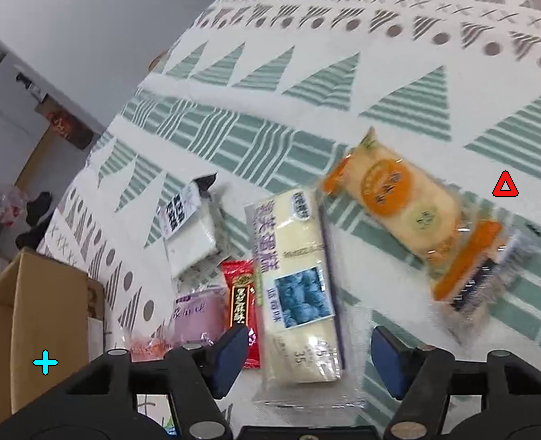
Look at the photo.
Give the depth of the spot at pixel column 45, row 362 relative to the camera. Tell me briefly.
Somewhere near 21 cm.

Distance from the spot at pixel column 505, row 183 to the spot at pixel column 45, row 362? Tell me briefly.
Somewhere around 34 cm.

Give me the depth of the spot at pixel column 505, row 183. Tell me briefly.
Around 16 cm.

